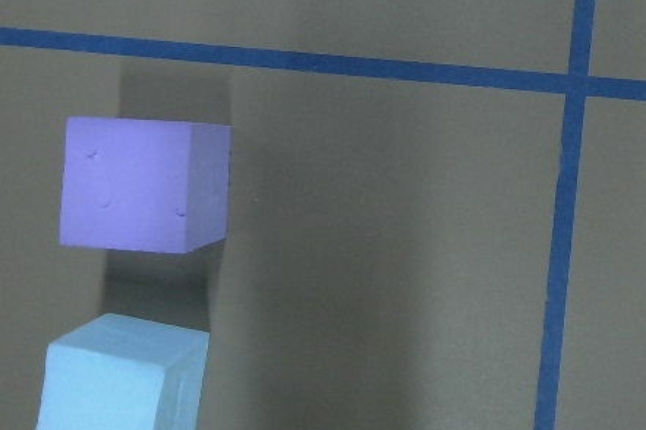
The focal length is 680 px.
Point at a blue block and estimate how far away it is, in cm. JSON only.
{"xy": [122, 389], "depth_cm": 31.0}
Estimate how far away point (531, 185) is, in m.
0.355
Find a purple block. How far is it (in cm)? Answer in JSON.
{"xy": [144, 182], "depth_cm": 31.6}
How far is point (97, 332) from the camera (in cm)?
34.0
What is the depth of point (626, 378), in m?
0.346
